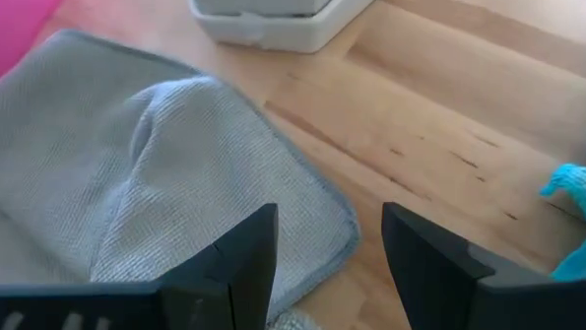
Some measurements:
### Depth difference? point (x=82, y=107) vs. point (x=232, y=234).
A. 7.9 cm
B. 12.4 cm
B

### Point (x=50, y=16) or point (x=575, y=136): which one is nearer the camera?
A. point (x=50, y=16)
B. point (x=575, y=136)
B

### Which has more distance from the camera: point (x=93, y=165) or point (x=289, y=191)?
A. point (x=93, y=165)
B. point (x=289, y=191)
A

### What's the 3D distance point (x=93, y=165) to point (x=163, y=227)?
A. 25.5 cm
B. 13.6 cm
C. 3.9 cm
D. 7.3 cm
D

